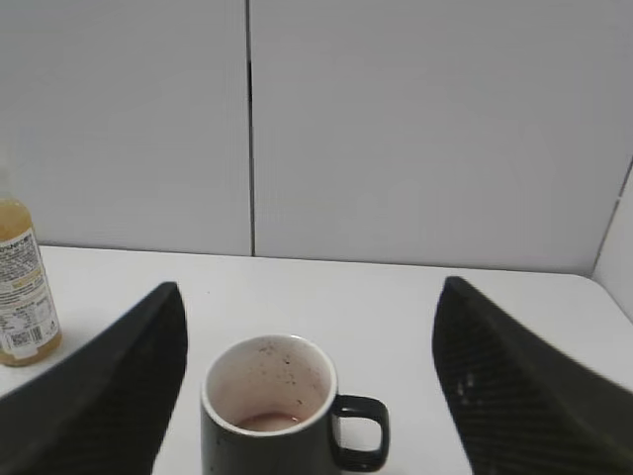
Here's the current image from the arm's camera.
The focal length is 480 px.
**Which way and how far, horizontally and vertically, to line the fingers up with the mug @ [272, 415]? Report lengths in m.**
left by 0.027 metres / down by 0.197 metres

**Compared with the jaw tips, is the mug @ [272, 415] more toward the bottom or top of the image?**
bottom

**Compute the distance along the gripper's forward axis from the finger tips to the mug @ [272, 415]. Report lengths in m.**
0.160 metres

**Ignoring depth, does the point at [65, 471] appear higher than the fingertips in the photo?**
no

